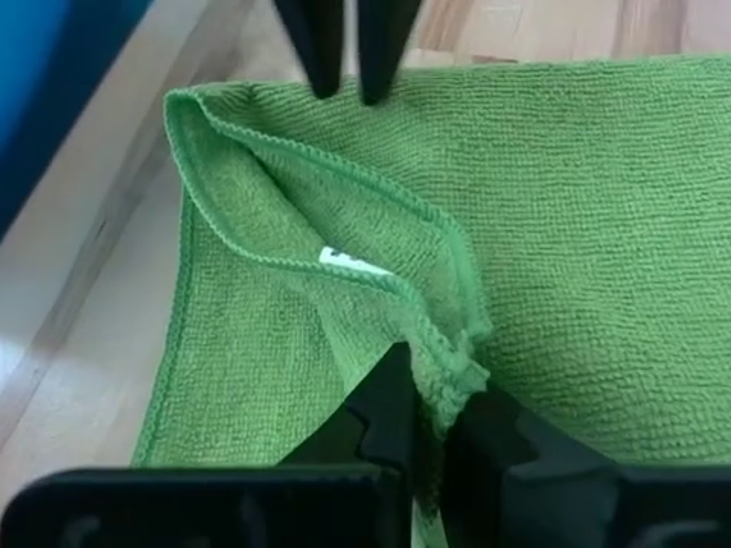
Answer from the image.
Give the depth of the small white label at [355, 265] relative to the camera. Measure in centimeters. Answer: 11.9
What is the depth separation between pixel [472, 416] and pixel [661, 334], the farther of the two? Measure in centimeters. Answer: 4.8
Tell me: pixel [386, 145] or pixel [93, 256], which is nearer the camera? Answer: pixel [386, 145]
What is the distance between the small white label at [355, 265] and pixel [405, 452], measured point to point? Measure in centimeters. Answer: 6.3
Which one's nearer, pixel [660, 174] or pixel [405, 452]? Answer: pixel [405, 452]
What depth does the camera see pixel [430, 414] at? Measure in centimeters. Answer: 8.5
Checking: how far is pixel [93, 256] from pixel [661, 334]? Measure in centimeters. Answer: 18.6
